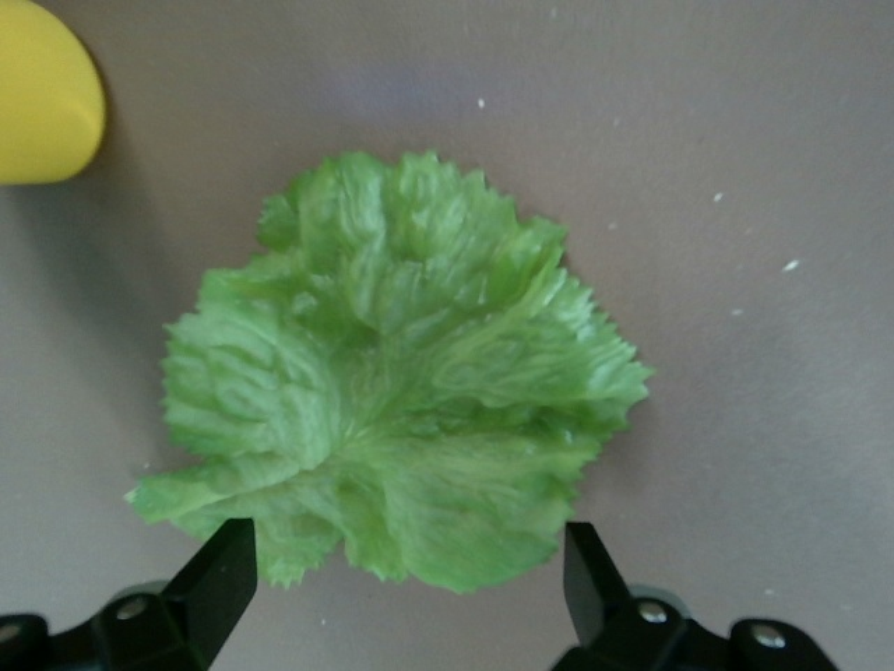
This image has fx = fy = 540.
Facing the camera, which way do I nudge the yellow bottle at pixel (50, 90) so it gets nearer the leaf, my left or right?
left
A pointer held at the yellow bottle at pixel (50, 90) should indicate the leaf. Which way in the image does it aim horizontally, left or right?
right
